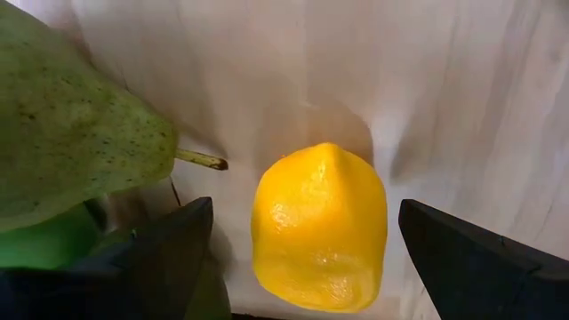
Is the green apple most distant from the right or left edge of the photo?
right
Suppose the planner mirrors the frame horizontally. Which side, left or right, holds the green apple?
right
